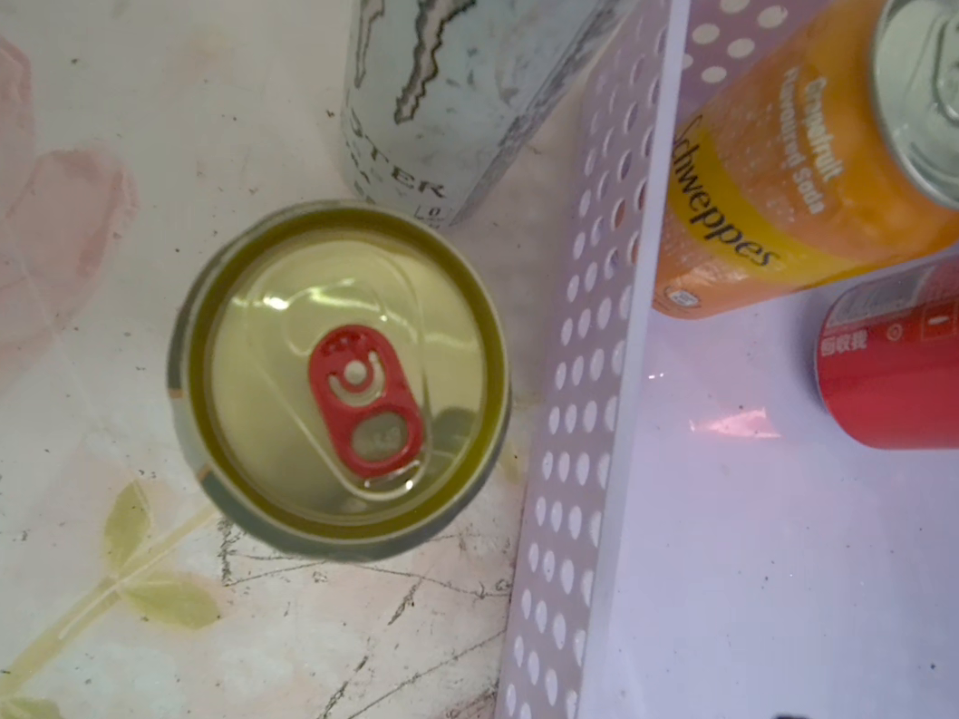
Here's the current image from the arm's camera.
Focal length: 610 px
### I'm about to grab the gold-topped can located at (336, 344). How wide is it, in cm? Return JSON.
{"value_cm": 5.7}

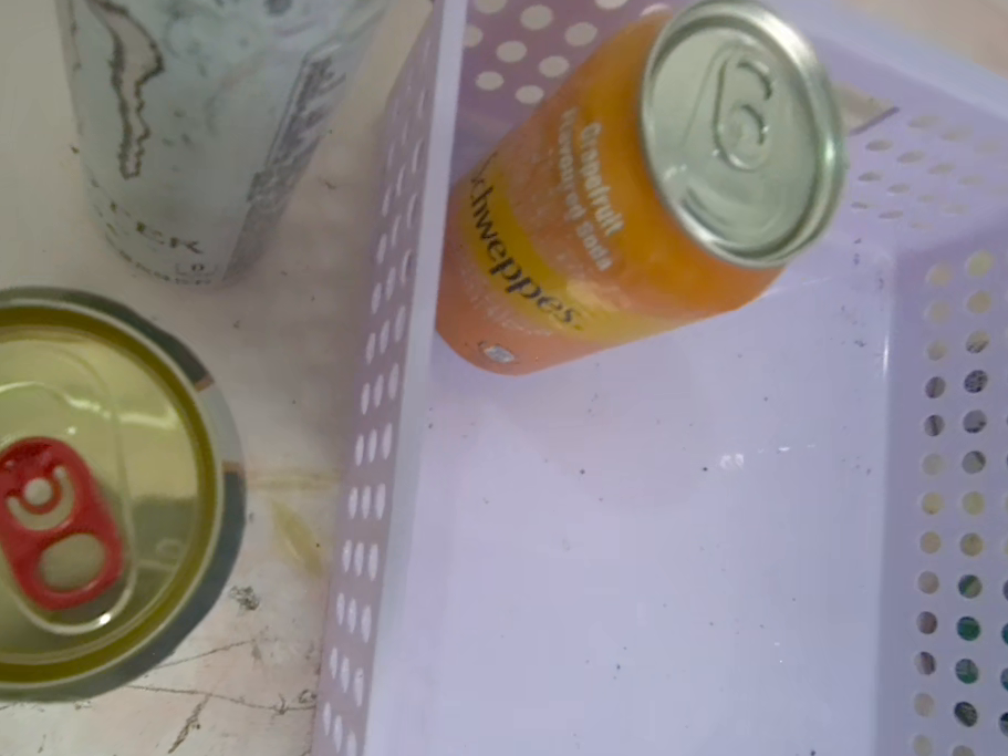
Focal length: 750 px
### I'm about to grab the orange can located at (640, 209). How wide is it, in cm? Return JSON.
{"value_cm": 6.2}

